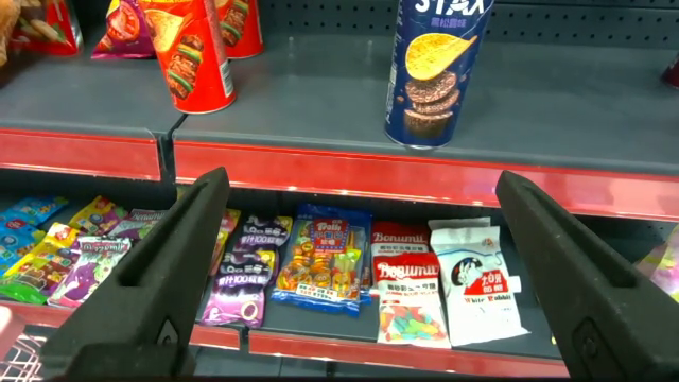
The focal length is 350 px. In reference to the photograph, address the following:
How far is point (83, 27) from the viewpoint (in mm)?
512

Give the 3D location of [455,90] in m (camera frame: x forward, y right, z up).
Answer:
(0.280, 0.091, 0.085)

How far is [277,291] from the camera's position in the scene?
62.8cm

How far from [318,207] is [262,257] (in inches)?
6.20

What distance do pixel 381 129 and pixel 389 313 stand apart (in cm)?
39.3

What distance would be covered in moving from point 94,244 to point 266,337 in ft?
1.372

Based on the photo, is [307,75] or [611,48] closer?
[307,75]

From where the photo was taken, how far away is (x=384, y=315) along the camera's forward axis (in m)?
0.616

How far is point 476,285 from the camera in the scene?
0.634 metres

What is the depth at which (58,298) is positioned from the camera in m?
0.666

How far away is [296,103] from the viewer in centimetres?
37.2

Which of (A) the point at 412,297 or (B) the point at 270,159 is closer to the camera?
(B) the point at 270,159

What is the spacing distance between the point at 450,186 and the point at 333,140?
0.112 meters

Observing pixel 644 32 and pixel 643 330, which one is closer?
pixel 643 330

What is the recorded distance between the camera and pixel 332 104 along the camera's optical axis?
0.372 meters

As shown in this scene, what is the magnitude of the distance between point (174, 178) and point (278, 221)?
0.422 metres

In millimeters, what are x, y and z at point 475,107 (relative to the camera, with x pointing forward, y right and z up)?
(374, 143, 95)

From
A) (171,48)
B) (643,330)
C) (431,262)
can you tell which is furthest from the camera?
(431,262)

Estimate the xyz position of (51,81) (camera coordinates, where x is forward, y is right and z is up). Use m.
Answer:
(0.409, -0.343, 0.137)

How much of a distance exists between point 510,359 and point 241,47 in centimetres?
64.3

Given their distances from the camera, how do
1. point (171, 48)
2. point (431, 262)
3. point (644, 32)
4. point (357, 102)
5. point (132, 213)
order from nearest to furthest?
point (171, 48) < point (357, 102) < point (644, 32) < point (431, 262) < point (132, 213)

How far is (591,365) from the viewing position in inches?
3.11

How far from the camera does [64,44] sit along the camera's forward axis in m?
0.461
